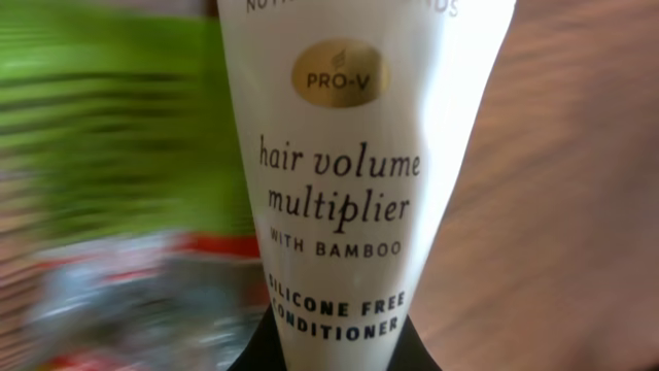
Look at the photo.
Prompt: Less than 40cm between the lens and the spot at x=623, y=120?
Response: Yes

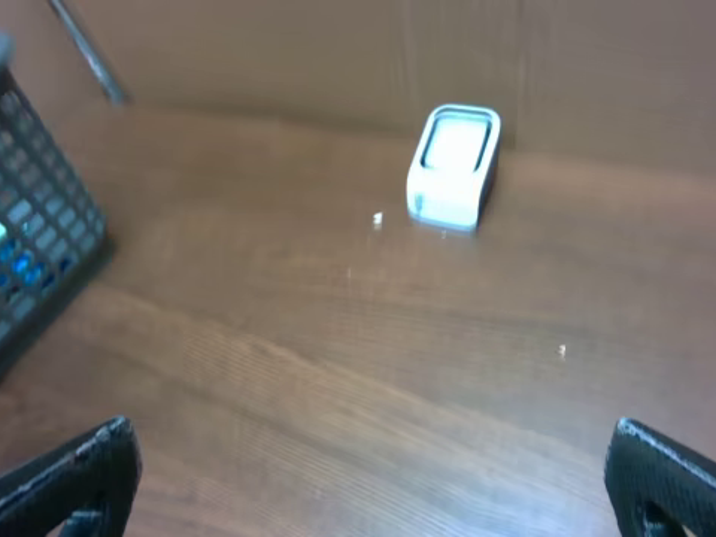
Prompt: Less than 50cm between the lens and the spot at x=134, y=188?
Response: No

